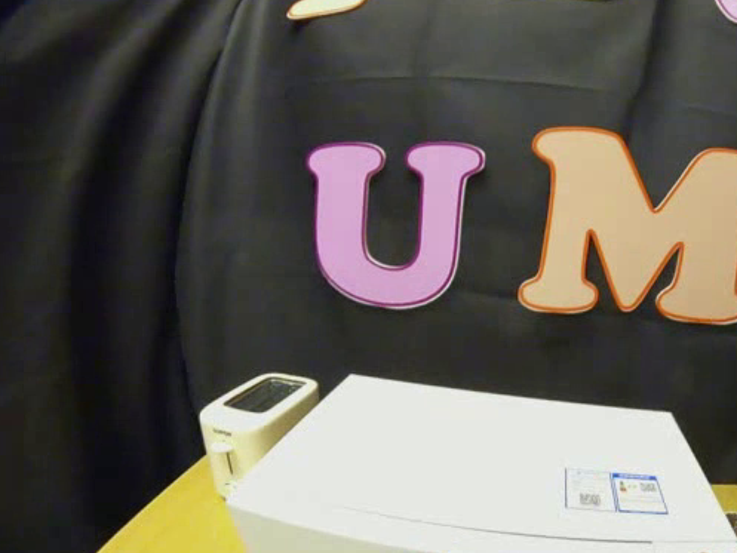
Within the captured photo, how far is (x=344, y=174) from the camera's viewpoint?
0.784 meters

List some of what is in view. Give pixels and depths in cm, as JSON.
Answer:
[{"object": "white microwave oven", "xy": [479, 512], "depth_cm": 29.6}, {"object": "white toaster", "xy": [254, 414], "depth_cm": 64.6}]

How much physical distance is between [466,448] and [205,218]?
71.5 centimetres

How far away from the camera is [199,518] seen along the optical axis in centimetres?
60.4

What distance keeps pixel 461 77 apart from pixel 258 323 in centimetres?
57.3

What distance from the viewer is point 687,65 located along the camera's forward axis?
1.851 ft

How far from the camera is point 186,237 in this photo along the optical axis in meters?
0.904

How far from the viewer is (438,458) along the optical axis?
1.237 ft

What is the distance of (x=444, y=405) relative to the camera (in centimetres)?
48.6

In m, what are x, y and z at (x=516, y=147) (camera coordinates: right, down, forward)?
(0.201, -0.222, 0.659)

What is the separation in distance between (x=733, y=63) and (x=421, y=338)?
728 millimetres

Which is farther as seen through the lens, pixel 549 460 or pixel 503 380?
pixel 503 380

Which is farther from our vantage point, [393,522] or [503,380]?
[503,380]

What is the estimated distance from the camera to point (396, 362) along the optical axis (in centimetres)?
75.8

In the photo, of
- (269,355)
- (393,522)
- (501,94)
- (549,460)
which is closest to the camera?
(393,522)

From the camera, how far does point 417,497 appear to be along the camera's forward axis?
32.0cm

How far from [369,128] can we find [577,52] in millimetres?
352

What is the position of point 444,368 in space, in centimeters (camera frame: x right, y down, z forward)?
(11.6, 16.2, 72.2)
